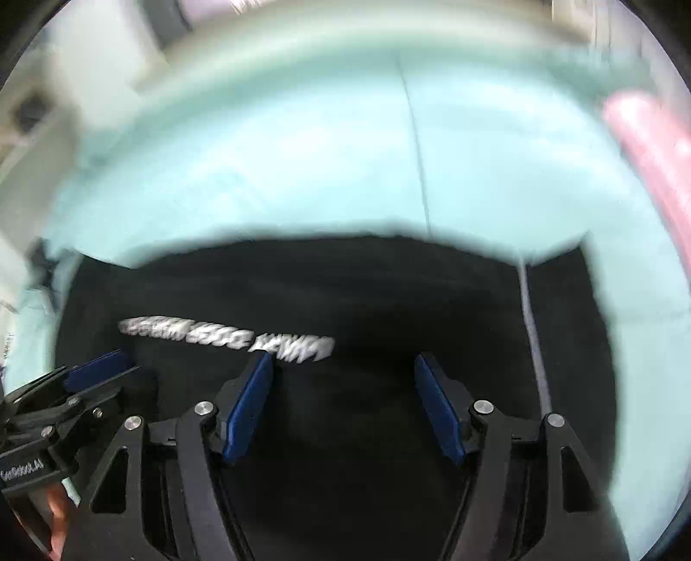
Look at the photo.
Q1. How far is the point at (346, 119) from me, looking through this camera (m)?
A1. 0.389 m

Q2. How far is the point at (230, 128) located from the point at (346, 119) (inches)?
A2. 10.5 in

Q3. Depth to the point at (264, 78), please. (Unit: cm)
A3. 51.7 cm

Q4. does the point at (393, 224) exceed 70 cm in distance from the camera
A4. no

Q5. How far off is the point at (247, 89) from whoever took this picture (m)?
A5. 0.518 m

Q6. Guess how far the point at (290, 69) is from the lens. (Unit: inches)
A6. 20.0 in

